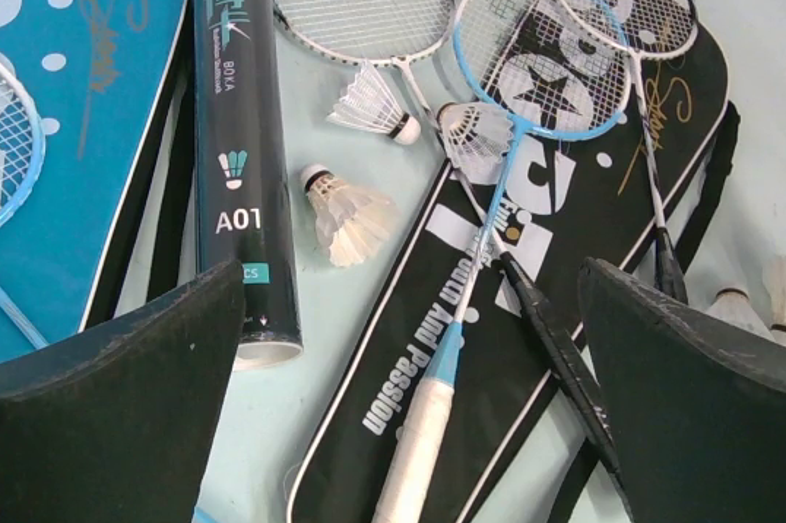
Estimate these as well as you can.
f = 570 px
(1) For a person standing opposite the camera and facing it, which side of the dark racket handle at pixel column 668, row 275 is the white shuttlecock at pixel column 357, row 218 on from their point of view, left or right?
A) left B) right
Solution: B)
(2) Does moving the dark racket handle at pixel column 668, row 275 leftward, as the camera sees it, eat into the gap between it and the white handle at pixel column 402, row 498?
A) yes B) no
Solution: A)
